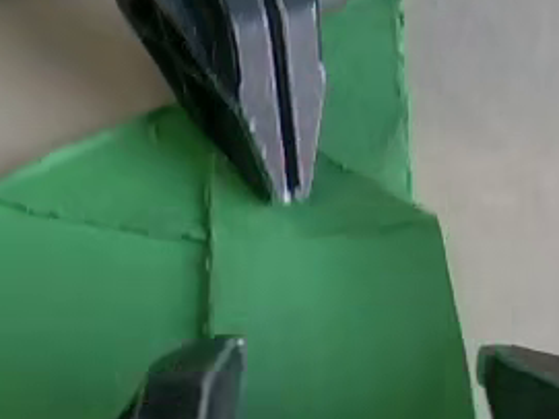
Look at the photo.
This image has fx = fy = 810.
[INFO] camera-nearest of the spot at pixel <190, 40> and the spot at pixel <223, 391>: The spot at pixel <223, 391>
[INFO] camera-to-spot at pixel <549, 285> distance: 137 mm
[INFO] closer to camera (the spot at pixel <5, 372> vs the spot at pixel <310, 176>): The spot at pixel <5, 372>
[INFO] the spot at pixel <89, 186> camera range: 138 mm
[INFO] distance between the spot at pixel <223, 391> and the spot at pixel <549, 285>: 78 mm
